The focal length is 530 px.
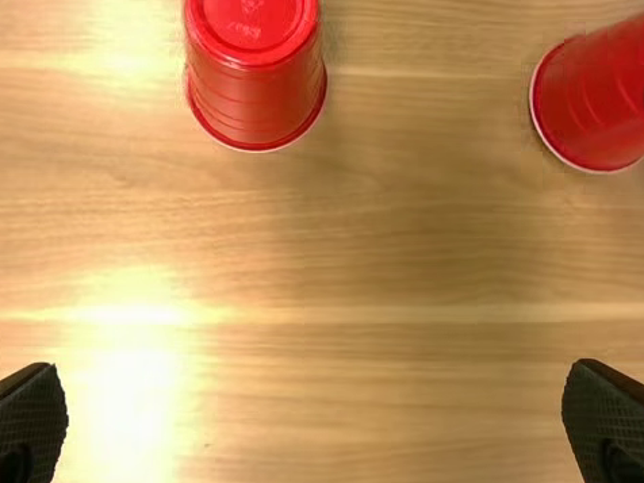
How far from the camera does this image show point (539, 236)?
0.37 metres

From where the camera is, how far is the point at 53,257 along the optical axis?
0.33m

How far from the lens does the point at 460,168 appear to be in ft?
1.19

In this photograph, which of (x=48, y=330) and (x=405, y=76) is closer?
(x=48, y=330)

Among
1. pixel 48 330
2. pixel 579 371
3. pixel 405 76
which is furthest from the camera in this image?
pixel 405 76

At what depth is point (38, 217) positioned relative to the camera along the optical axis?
1.084 ft

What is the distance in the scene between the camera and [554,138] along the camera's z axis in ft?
1.18

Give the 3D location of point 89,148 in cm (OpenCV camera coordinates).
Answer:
(-15.0, -6.0, 33.5)

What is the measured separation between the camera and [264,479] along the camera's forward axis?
341mm

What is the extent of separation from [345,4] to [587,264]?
24.5 centimetres

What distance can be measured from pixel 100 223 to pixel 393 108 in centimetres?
20.7

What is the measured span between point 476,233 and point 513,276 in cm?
3.9

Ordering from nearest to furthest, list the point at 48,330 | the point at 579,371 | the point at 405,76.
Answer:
the point at 579,371 → the point at 48,330 → the point at 405,76

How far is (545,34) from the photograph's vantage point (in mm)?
372

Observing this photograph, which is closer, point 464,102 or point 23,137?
point 23,137

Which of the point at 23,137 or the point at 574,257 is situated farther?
the point at 574,257

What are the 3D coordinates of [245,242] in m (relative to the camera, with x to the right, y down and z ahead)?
(-0.050, 0.001, 0.344)

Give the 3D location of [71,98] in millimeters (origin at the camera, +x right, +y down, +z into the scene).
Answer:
(-163, -93, 334)

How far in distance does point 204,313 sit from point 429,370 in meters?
0.15

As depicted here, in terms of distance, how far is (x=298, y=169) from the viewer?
1.148 feet

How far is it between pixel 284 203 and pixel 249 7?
13.8cm

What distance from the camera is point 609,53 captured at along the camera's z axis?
304 millimetres

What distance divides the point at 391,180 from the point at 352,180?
27mm
